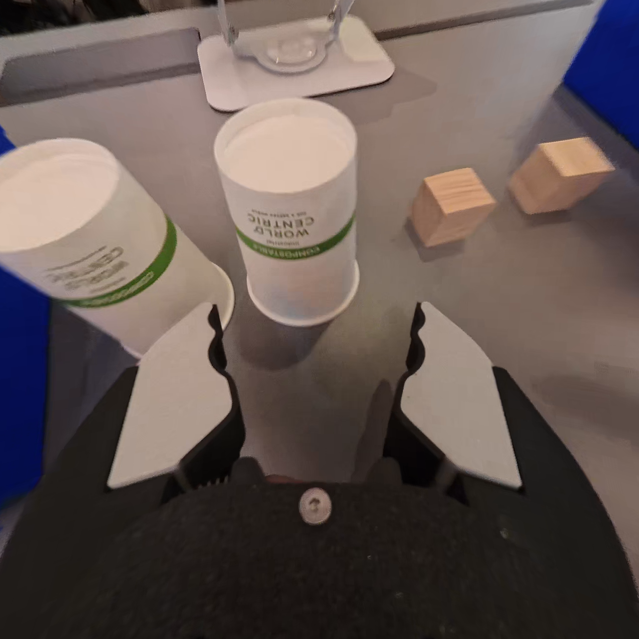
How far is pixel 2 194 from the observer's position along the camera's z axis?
0.350 ft

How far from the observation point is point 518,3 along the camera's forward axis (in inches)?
15.28

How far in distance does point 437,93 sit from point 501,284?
0.833 feet

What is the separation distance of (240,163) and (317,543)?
0.127 metres

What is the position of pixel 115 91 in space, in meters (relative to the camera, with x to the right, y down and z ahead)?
(-0.246, -0.275, 0.324)

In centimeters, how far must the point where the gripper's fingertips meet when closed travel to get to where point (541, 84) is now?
40.7

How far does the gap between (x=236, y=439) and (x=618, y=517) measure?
0.720ft

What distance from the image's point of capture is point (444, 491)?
0.062m

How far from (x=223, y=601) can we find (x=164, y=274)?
5.40 inches

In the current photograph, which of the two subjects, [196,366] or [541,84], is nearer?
[196,366]

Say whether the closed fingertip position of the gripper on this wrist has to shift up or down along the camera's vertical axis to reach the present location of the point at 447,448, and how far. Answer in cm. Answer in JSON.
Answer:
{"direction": "down", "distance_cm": 3.9}

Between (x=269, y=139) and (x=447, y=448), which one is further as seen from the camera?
(x=269, y=139)

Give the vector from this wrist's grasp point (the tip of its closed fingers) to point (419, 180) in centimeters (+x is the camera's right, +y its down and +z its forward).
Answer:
(9.6, -12.3, 11.3)

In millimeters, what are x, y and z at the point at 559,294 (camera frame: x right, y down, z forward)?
(185, -20, 206)

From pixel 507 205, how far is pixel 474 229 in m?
0.045

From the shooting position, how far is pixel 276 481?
159mm

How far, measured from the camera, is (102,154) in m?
0.115

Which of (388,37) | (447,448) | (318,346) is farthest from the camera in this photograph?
(388,37)

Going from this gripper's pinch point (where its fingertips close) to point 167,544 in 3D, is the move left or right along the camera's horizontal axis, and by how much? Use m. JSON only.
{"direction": "left", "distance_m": 0.024}

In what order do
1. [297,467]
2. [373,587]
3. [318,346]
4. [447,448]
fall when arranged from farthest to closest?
1. [318,346]
2. [297,467]
3. [447,448]
4. [373,587]

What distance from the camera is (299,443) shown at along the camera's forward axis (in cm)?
16.9

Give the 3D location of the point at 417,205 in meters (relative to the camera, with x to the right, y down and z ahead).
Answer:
(0.081, -0.094, 0.222)

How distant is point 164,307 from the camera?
151mm

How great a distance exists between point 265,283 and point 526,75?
1.365ft

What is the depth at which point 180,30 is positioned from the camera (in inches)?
14.94

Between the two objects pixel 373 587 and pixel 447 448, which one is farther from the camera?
pixel 447 448

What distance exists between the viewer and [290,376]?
0.186 meters
